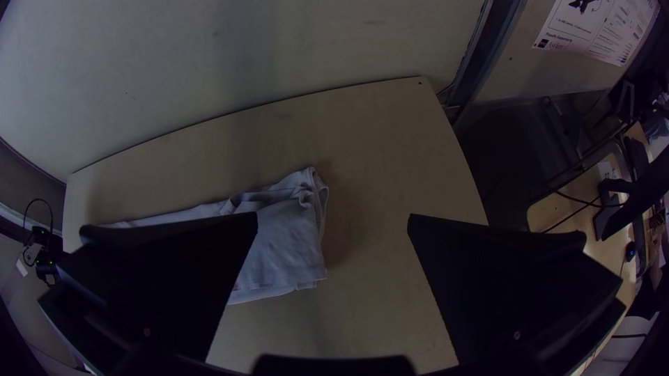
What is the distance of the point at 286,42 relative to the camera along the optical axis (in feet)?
1.209

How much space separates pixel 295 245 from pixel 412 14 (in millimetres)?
418

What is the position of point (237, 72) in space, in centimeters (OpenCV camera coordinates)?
(-17.7, -16.1, 40.0)

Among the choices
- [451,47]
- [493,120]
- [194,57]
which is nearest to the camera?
[194,57]

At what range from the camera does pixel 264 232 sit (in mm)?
322

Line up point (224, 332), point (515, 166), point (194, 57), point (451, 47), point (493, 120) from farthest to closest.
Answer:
point (493, 120) → point (515, 166) → point (451, 47) → point (194, 57) → point (224, 332)

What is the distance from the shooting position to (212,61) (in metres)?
0.362

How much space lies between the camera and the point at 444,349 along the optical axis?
26.3 centimetres

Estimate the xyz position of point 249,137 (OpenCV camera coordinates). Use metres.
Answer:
(-0.160, -0.041, 0.440)

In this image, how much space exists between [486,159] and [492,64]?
108.5 cm

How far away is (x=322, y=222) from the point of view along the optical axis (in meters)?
0.362

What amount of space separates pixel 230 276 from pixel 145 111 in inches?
20.92

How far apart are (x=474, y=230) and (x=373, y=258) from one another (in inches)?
12.03

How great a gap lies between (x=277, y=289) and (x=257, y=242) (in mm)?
73

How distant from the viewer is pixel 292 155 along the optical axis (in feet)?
1.377

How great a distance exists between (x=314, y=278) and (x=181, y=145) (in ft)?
1.287

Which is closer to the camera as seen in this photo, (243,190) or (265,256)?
(265,256)

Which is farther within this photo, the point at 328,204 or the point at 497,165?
the point at 497,165

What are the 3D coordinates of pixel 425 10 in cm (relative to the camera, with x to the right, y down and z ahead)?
(16.2, -26.1, 34.1)

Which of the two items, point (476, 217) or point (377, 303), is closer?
point (377, 303)

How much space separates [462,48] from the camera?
1.414 feet

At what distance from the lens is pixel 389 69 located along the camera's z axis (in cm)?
46.5

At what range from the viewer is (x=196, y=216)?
0.369 metres
